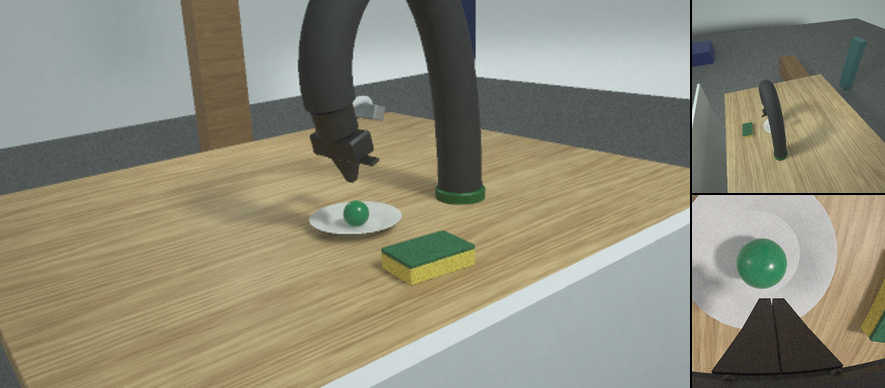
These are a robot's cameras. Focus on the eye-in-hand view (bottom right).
| the plate at pixel (746, 220) depth value | 6 in |
| the ball at pixel (761, 263) z distance from camera | 5 in |
| real distance the plate at pixel (746, 220) to the ball at pixel (761, 263) | 2 in |
| shallower of the point at (856, 273) and the point at (751, 255) | the point at (751, 255) |
| depth to the point at (860, 273) | 8 in |
